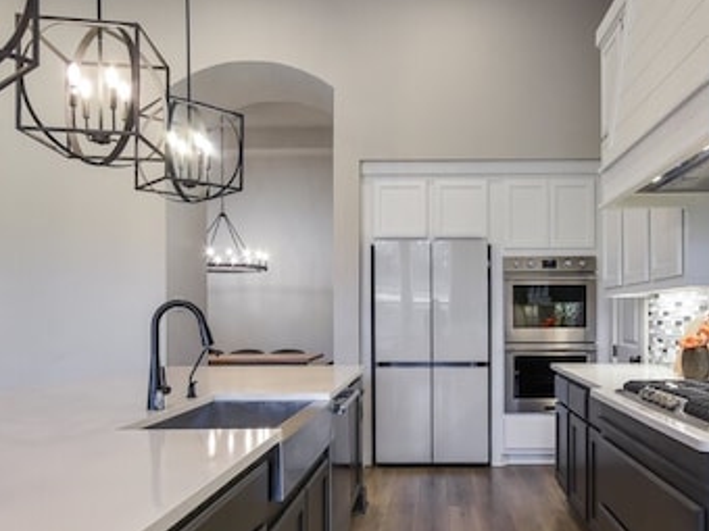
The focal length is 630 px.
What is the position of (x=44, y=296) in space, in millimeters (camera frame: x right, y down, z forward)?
(-2431, 273, 5235)

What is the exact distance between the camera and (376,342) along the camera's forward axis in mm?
4836

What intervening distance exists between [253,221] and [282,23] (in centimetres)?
406

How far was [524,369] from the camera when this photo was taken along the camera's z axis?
4.75 metres

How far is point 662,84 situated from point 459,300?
2.84 m

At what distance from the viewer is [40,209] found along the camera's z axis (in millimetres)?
5269

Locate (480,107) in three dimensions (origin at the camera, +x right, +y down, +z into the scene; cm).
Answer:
(103, -125, 507)

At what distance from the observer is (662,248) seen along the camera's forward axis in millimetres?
2865

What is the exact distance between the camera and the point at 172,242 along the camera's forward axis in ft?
17.3

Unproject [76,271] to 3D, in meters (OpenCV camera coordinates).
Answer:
(-2.18, 0.07, 5.22)

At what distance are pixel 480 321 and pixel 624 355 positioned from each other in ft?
3.56

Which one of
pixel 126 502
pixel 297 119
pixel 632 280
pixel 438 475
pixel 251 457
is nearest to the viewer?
pixel 126 502

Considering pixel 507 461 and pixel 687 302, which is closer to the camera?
pixel 687 302

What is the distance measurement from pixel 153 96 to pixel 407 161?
2055 mm

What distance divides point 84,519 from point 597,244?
14.8 feet

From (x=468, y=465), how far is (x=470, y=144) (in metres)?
2.54

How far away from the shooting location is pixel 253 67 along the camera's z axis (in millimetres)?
5334

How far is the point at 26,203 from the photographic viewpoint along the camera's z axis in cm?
528

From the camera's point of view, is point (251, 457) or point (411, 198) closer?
point (251, 457)

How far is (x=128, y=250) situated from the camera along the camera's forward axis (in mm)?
5187

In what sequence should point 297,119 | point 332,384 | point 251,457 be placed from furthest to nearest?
point 297,119
point 332,384
point 251,457

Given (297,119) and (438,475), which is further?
(297,119)

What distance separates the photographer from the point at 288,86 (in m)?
5.62
